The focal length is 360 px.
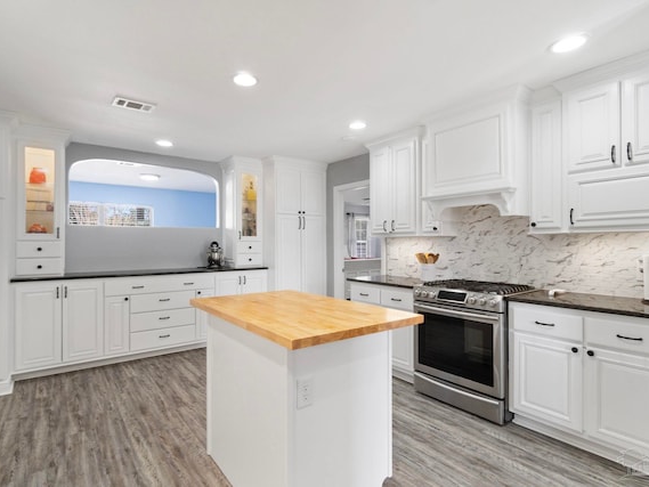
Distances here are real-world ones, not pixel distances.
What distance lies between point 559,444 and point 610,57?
251cm

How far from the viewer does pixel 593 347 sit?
7.40ft

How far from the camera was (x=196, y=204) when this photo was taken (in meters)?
7.54

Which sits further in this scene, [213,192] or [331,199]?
[213,192]

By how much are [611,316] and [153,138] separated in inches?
169

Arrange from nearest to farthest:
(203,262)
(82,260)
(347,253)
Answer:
(82,260) < (203,262) < (347,253)

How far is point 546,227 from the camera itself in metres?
2.77

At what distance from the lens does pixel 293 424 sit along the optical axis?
151 centimetres

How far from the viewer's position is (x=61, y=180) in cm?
368

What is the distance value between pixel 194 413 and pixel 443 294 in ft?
7.23

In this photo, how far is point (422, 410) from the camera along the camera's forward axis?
2903 millimetres

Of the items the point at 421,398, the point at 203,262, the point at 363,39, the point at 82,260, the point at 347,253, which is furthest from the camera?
the point at 347,253

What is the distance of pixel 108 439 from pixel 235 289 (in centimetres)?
247

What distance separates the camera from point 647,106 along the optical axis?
2277 mm

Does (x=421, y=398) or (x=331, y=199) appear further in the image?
(x=331, y=199)

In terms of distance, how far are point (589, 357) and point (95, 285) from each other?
171 inches

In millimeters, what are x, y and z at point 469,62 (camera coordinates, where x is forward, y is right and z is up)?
(2358, 936, 1175)

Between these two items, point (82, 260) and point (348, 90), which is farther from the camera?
point (82, 260)

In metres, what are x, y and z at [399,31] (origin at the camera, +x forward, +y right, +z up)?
(2.00, 0.41, 1.17)

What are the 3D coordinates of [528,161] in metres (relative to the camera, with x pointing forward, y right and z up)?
(2.87, 1.60, 0.65)

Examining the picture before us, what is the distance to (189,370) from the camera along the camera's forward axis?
376cm

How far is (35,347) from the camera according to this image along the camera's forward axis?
3432 mm

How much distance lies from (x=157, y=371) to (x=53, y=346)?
1.03m
